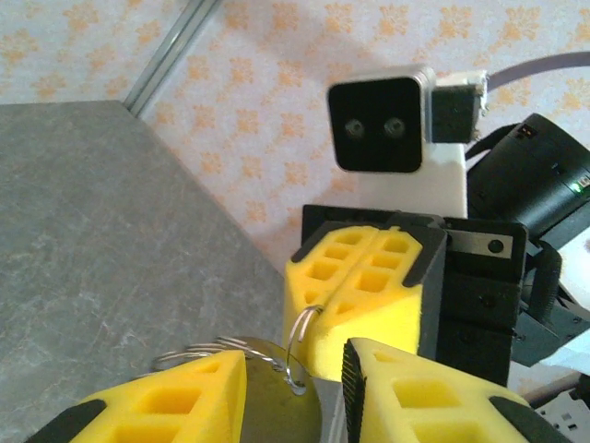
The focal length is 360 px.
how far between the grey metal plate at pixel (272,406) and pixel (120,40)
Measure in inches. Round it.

27 in

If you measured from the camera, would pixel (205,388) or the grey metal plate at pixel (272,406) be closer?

Pixel (205,388)

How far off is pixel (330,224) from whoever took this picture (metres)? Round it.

0.16 m

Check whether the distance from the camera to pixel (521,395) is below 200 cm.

Yes

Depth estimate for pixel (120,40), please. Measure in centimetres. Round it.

60 cm

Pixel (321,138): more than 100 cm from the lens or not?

No

